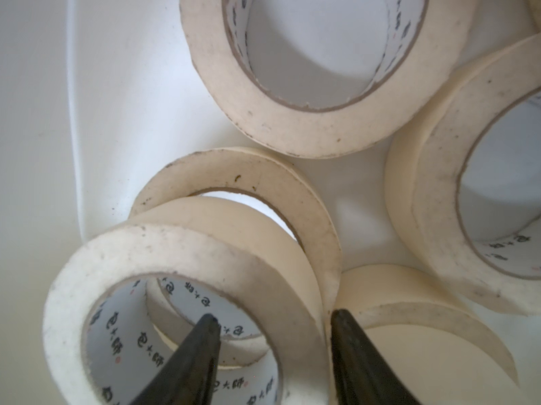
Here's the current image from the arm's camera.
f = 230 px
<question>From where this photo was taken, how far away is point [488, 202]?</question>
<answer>Roughly 13.5 cm</answer>
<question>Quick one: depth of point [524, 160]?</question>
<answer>Roughly 12.9 cm</answer>
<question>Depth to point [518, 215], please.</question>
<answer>Roughly 13.5 cm</answer>
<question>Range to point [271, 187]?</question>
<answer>Roughly 10.5 cm</answer>
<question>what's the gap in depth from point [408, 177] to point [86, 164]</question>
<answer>Roughly 4.0 cm</answer>
